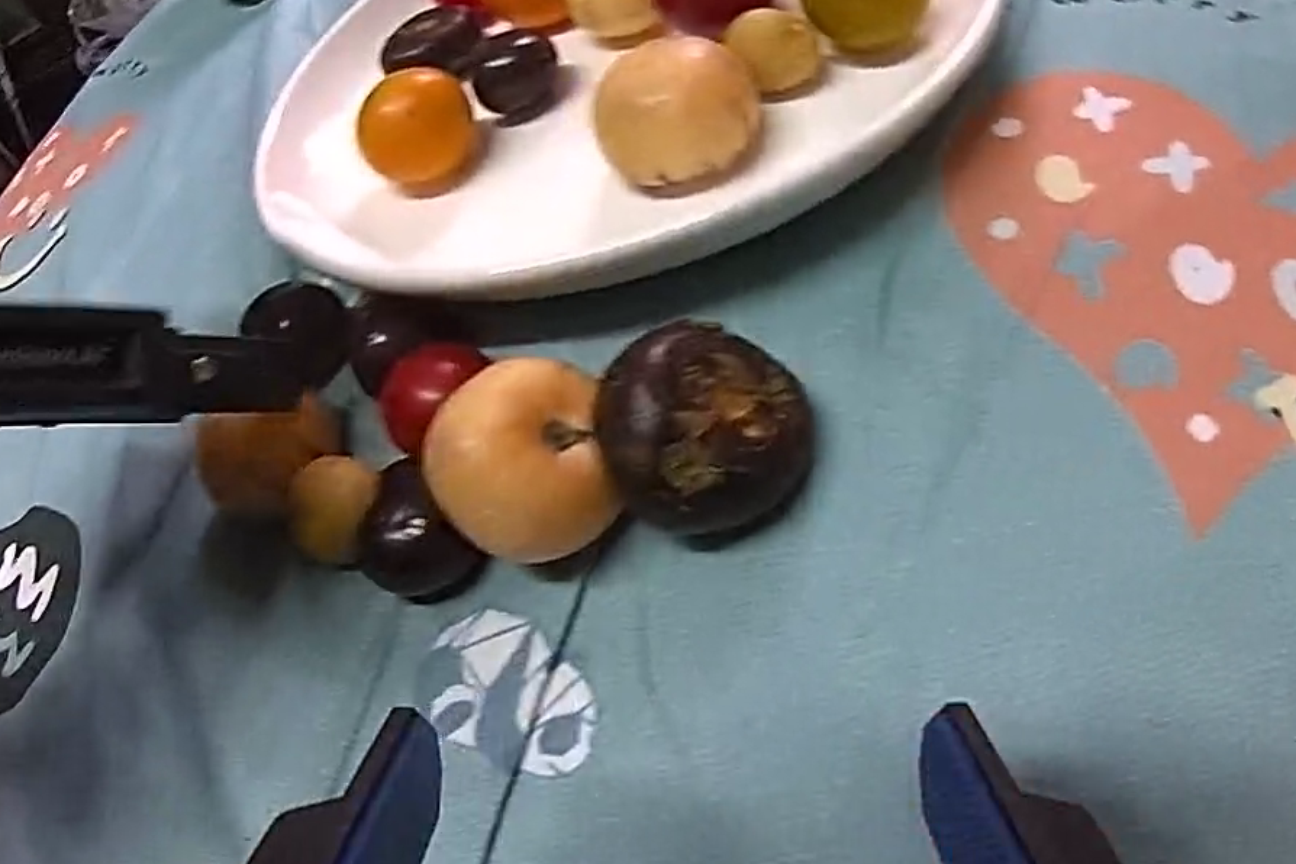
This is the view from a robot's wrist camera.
The white plate is how far from the camera? Roughly is fine. Reply in plain English.
=> The image puts the white plate at a depth of 0.25 m.
Find the true width of the dark brown rough-skinned fruit near (709,434). Roughly is fine. Reply in plain English.
=> The width of the dark brown rough-skinned fruit near (709,434) is 0.04 m.
